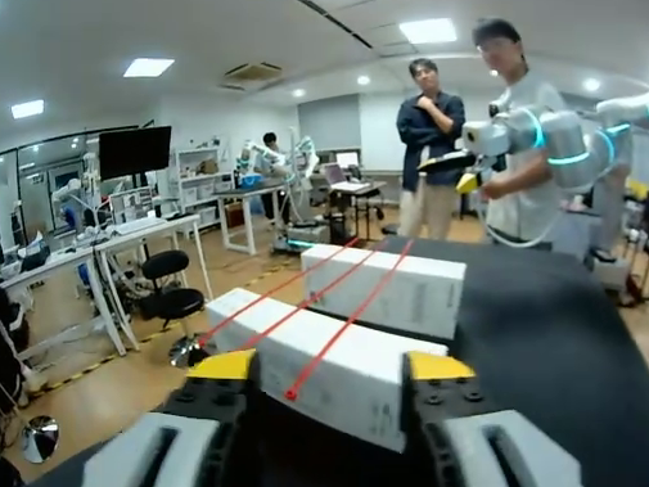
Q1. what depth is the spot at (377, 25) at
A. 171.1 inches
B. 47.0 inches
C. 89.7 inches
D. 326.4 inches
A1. C.

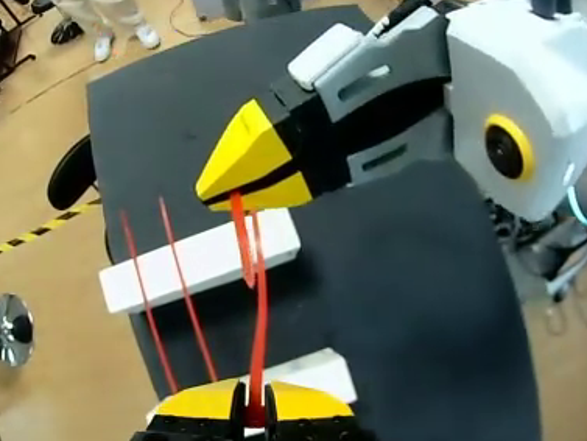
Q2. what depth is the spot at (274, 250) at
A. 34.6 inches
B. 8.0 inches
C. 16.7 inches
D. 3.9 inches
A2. C.

